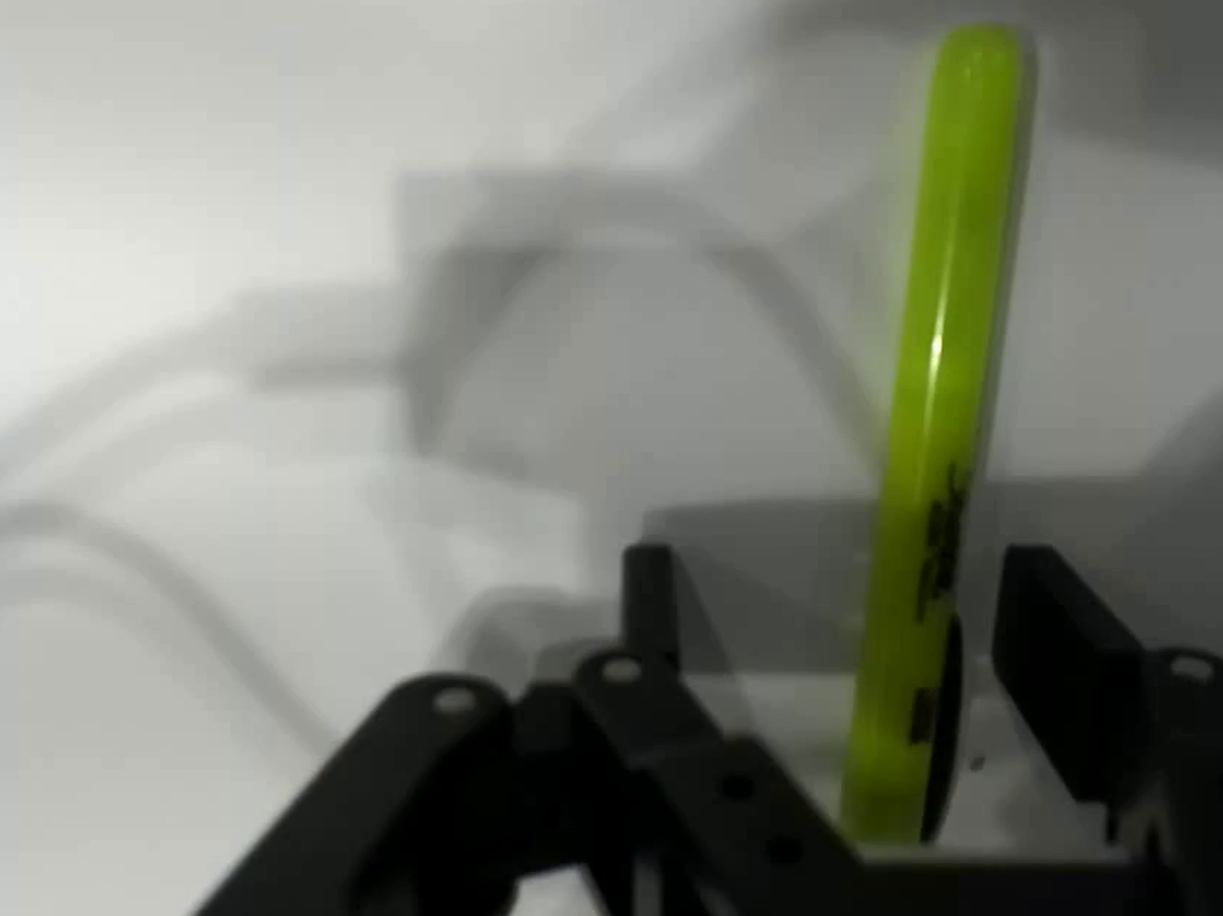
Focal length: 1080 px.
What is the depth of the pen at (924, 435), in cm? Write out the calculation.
Actual span ~ 1.4 cm
Opposite edges: (886, 431), (985, 443)
Apparent span = sqrt((985 - 886)**2 + (443 - 431)**2) = 100 px
Depth = focal length * actual span / apparent span = 1080 * 1.4 / 100 = 15.1 cm
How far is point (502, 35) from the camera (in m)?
0.14
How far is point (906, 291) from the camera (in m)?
0.15
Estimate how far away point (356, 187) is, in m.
0.15
